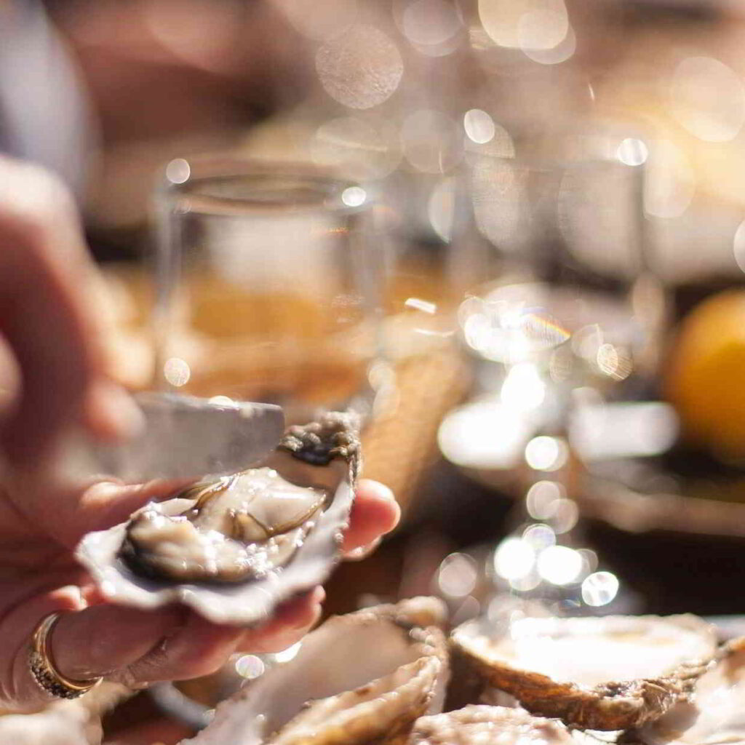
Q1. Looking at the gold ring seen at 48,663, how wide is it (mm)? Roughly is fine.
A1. 19 mm

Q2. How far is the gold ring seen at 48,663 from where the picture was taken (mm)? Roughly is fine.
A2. 358 mm

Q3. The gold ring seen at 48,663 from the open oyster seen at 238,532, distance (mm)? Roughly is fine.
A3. 54 mm

